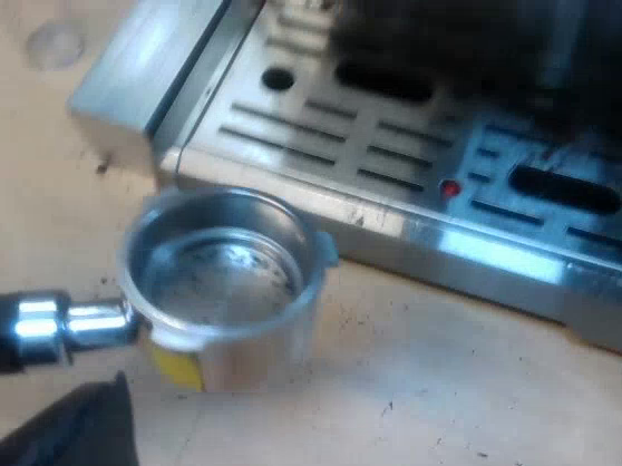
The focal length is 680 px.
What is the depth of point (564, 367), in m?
0.364
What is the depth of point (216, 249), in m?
0.238
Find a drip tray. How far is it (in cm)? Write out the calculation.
Position in the image: (494, 197)
Edge pixels: (436, 282), (494, 96)
Apparent size = sqrt((494 - 436)^2 + (282 - 96)^2) = 195 px
Physical size: about 10.4 cm
Depth = focal length * physical size / apparent size = 680 * 10.4 / 195 = 36.3 cm
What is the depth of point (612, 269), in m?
0.323
